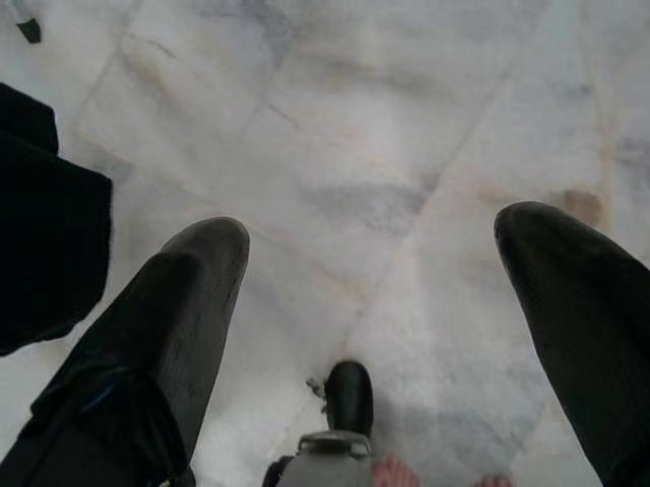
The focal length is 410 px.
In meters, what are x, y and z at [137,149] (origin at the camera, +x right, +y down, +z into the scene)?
(-0.322, -0.150, 0.696)

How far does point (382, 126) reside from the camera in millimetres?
666

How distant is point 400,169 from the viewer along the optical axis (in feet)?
2.17

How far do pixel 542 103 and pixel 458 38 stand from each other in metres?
0.17

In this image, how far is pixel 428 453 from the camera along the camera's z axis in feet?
2.08

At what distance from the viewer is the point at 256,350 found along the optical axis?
65.7 centimetres

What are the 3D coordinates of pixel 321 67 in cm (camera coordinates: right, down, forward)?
(-0.9, -28.1, 67.7)

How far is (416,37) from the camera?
67.0 cm

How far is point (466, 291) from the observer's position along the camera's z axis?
25.44 inches

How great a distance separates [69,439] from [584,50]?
0.81 meters

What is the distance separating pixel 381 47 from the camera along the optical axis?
0.67 meters

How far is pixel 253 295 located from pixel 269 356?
0.329 feet

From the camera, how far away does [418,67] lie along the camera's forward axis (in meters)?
0.67

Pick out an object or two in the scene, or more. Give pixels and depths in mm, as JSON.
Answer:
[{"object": "floor", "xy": [405, 131], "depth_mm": 664}]

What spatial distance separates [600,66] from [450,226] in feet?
1.14
